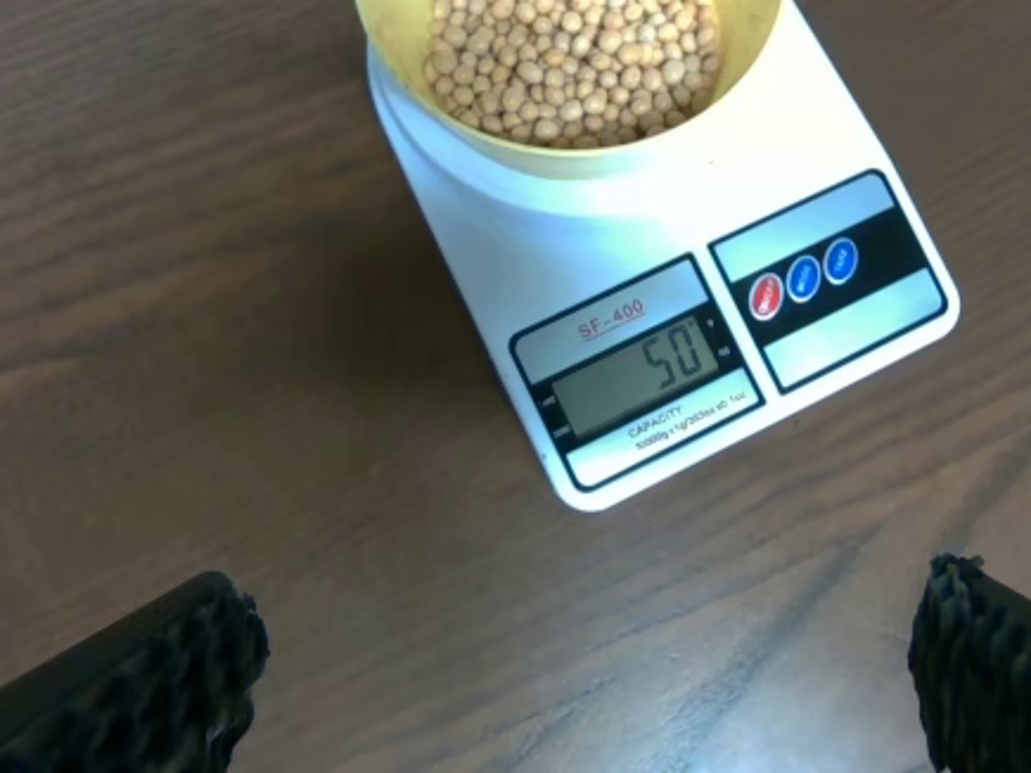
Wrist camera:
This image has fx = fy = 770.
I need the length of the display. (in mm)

50 mm, roughly.

